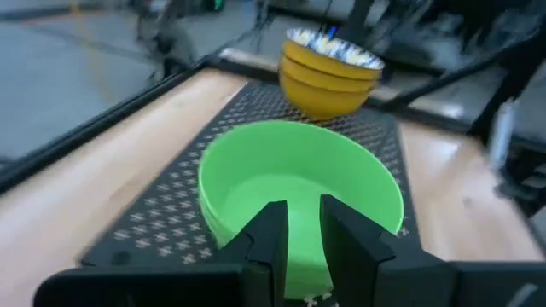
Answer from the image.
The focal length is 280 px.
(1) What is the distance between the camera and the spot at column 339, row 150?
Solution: 220 mm
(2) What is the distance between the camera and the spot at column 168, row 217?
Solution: 208 mm
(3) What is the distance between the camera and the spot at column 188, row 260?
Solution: 184 mm
